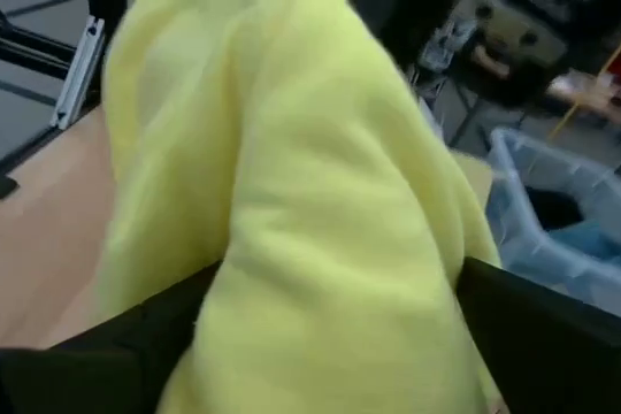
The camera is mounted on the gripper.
Question: need to line up on the yellow cloth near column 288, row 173, how much each way
Measure in cm. Tell me briefly.
Answer: It needs 1.5cm left and 3.6cm up.

Question: depth of the yellow cloth
Measure in cm. Tell me briefly.
Answer: I'd say 7.6cm.

